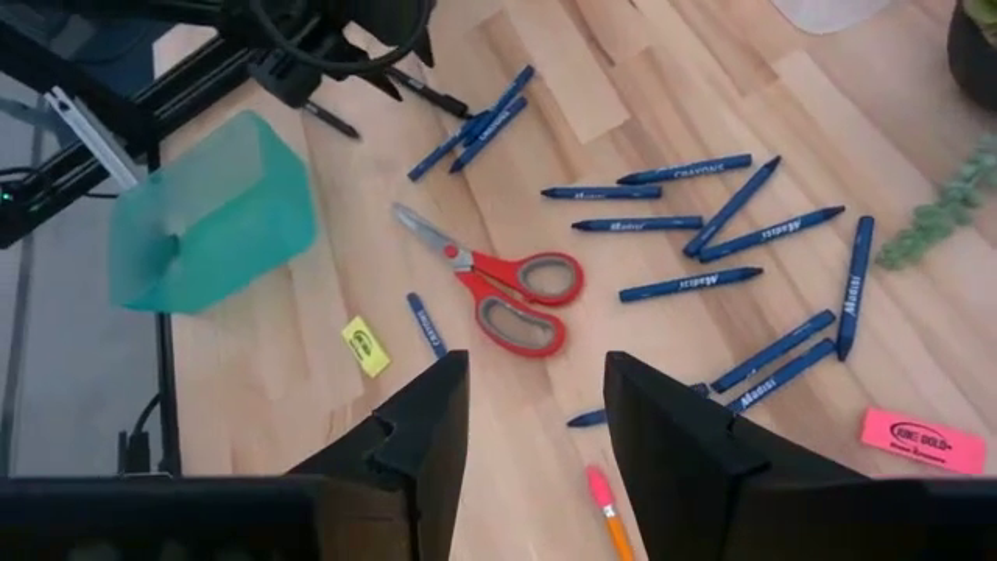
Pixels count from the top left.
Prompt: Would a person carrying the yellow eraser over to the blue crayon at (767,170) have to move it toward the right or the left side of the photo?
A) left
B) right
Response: B)

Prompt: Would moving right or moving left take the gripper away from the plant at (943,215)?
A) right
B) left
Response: B)

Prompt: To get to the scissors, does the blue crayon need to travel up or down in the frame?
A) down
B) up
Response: A)

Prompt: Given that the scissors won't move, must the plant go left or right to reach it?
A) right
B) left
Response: B)

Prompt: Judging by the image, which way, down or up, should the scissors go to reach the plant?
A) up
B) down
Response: A)

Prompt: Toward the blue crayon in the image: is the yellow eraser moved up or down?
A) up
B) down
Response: A)

